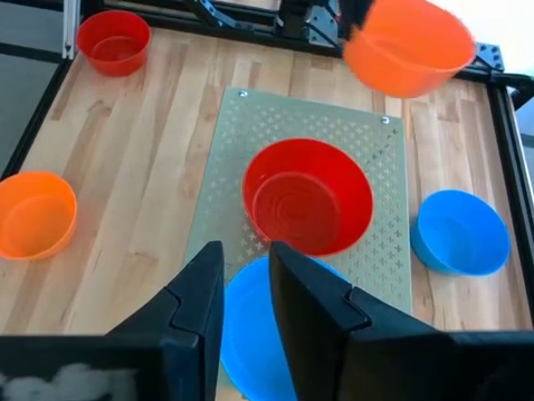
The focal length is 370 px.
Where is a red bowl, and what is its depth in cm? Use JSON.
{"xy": [115, 32], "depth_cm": 62.7}
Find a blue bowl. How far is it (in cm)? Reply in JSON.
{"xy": [458, 232], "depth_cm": 51.4}
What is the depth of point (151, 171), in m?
0.535
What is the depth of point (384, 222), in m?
0.520
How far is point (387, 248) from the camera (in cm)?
50.3
